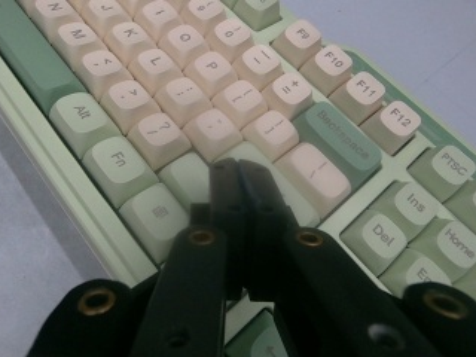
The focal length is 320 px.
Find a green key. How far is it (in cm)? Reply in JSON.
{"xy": [51, 82], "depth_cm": 12.0}
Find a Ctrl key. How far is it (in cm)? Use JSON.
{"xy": [256, 341], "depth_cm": 8.9}
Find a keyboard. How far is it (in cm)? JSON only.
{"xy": [143, 88], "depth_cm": 13.1}
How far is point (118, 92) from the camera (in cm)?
12.1
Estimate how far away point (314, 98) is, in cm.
14.1
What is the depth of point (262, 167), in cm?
10.1
